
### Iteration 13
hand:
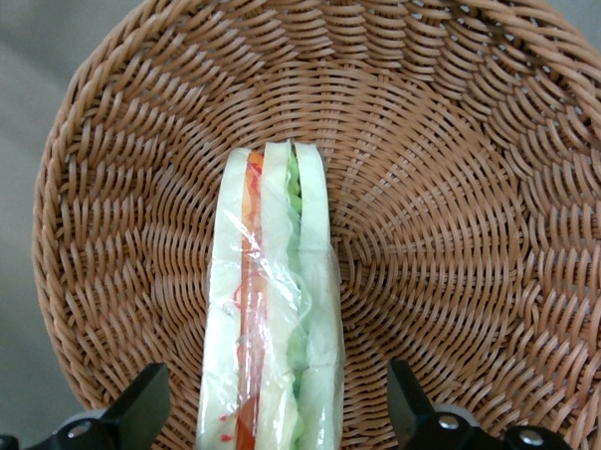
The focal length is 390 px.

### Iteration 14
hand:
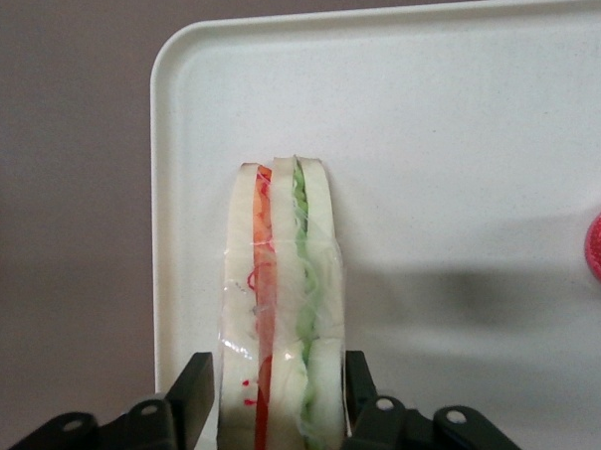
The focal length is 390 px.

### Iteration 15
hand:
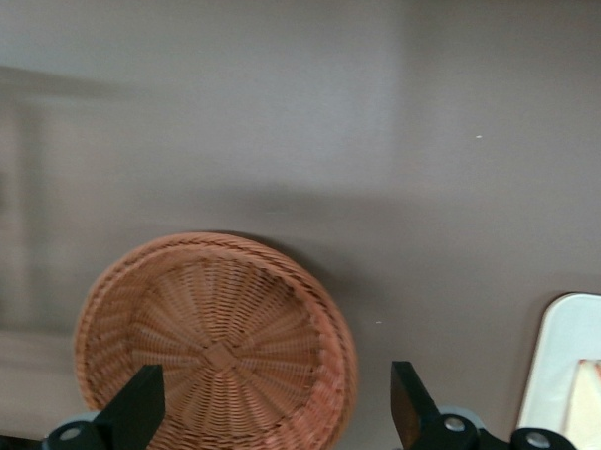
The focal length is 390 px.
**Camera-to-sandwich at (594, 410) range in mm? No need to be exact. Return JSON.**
{"estimate_mm": 398}

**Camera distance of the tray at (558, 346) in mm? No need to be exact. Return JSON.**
{"estimate_mm": 419}

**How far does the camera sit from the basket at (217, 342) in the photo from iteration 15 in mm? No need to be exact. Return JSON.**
{"estimate_mm": 435}

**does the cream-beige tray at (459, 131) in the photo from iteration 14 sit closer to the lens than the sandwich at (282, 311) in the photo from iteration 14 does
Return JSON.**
{"estimate": false}

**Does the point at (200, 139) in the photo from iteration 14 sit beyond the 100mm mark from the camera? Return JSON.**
{"estimate": true}

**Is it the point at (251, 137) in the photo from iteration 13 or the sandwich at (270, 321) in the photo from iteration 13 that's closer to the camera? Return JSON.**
{"estimate": "sandwich at (270, 321) in the photo from iteration 13"}

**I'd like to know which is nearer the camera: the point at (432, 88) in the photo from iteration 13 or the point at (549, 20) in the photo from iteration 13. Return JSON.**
{"estimate": "point at (549, 20) in the photo from iteration 13"}

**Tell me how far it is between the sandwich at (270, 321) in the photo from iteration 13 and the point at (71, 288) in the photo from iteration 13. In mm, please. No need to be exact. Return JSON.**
{"estimate_mm": 132}

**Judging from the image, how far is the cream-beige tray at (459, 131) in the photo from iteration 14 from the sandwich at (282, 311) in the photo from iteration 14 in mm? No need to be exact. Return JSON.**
{"estimate_mm": 133}

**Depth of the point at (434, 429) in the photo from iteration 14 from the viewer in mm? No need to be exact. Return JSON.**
{"estimate_mm": 100}

